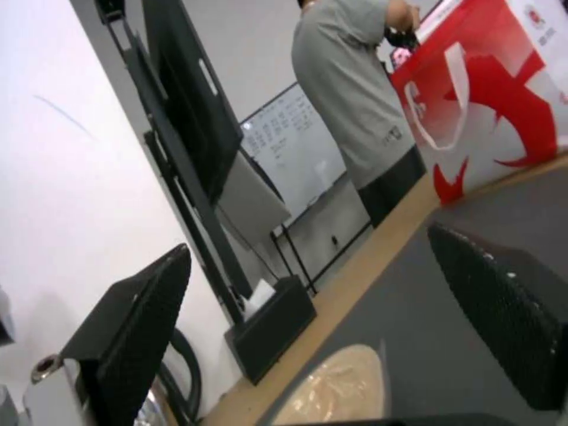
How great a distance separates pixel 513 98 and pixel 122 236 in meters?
0.85

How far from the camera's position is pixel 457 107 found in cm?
56.4

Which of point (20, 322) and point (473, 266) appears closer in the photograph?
point (473, 266)

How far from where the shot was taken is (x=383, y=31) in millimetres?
1185

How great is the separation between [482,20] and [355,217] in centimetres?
269.5

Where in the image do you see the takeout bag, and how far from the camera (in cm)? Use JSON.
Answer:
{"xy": [497, 106], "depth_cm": 53.5}

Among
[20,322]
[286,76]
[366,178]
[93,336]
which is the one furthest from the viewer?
[286,76]

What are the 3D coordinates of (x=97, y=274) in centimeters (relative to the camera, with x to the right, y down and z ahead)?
(-44.2, 10.3, 67.1)

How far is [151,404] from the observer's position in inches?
22.34

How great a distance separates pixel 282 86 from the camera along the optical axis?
10.203ft

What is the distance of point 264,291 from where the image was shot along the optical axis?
2.456 feet

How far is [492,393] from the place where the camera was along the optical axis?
269 millimetres

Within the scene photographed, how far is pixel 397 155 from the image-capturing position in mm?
1247

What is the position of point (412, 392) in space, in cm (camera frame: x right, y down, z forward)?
(14.7, 15.4, 33.2)

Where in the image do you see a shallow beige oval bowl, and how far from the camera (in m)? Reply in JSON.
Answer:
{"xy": [336, 387], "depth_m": 0.334}

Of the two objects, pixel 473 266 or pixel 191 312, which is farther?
pixel 191 312

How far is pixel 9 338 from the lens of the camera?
0.46 m

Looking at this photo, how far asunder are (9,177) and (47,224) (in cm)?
10.7

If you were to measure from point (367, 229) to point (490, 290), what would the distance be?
323.4cm
